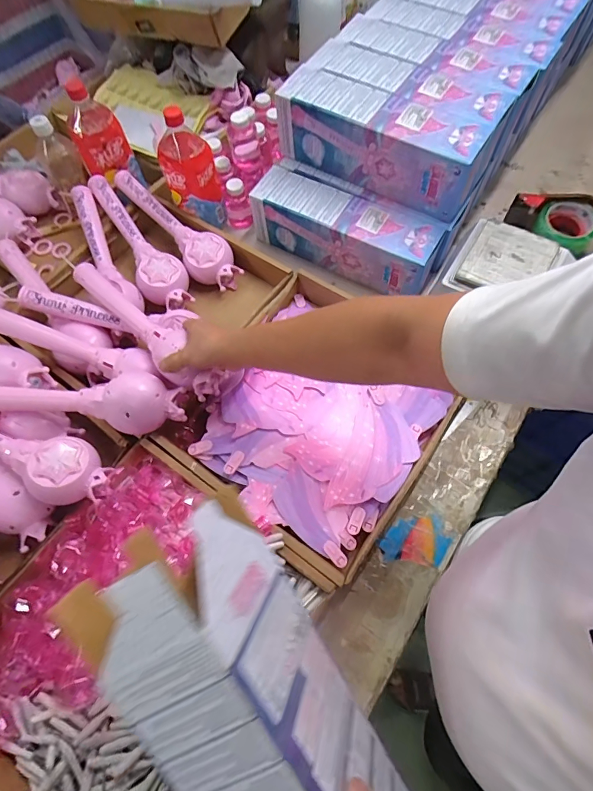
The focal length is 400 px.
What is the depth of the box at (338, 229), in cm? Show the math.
Endpoints: (250, 197), (434, 265)
Actual size ≈ 35.5 cm
Size in the image = √((434 - 250)² + (265 - 197)²) = 196 px
Depth = focal length · actual size / size in the image = 400 · 35.5 / 196 = 72.4 cm
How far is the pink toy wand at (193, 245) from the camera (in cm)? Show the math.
Endpoints: (125, 171), (224, 291)
Actual size ≈ 29.4 cm
Size in the image = √((224 - 125)² + (291 - 171)²) = 156 px
Depth = focal length · actual size / size in the image = 400 · 29.4 / 156 = 75.4 cm
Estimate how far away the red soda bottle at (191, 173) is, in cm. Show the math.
Endpoints: (173, 104), (214, 226)
Actual size ≈ 22.9 cm
Size in the image = √((214 - 173)² + (226 - 104)²) = 129 px
Depth = focal length · actual size / size in the image = 400 · 22.9 / 129 = 71.0 cm
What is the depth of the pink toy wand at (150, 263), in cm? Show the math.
Endpoints: (102, 177), (168, 308)
Actual size ≈ 27.0 cm
Size in the image = √((168 - 102)² + (308 - 177)²) = 147 px
Depth = focal length · actual size / size in the image = 400 · 27.0 / 147 = 73.5 cm
